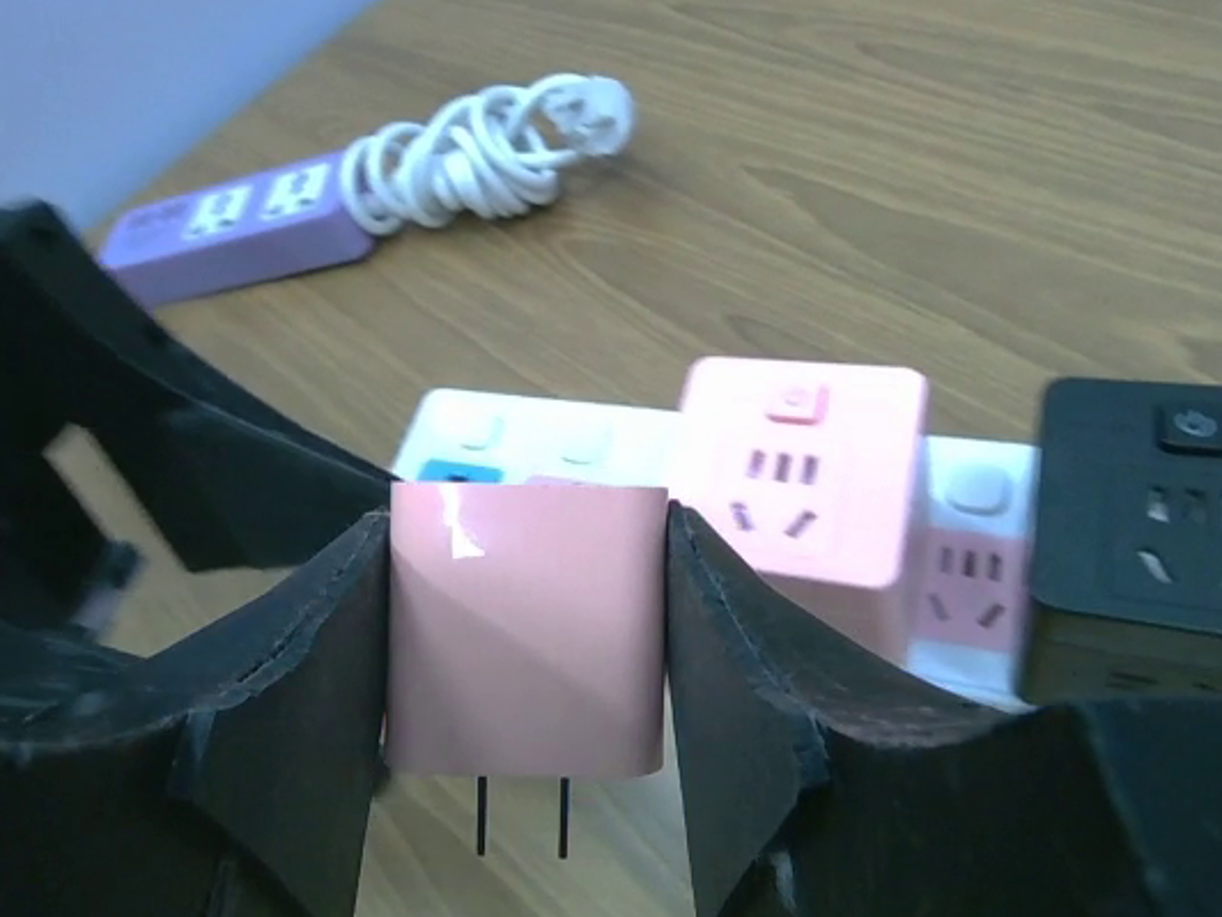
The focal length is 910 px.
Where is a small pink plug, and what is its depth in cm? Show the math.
Pixel: (524, 584)
Edge pixels: (390, 665), (661, 671)
Size in pixels = sqrt((661 - 390)**2 + (671 - 665)**2) = 271 px
True size ~ 3.9 cm
Distance from the camera = focal length * true size / size in pixels = 910 * 3.9 / 271 = 13.1 cm
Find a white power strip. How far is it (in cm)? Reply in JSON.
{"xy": [469, 435], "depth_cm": 32.9}
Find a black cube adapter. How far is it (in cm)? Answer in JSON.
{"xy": [1163, 548], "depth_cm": 17.7}
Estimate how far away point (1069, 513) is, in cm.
18.7
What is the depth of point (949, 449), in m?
0.268
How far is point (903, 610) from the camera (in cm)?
21.0
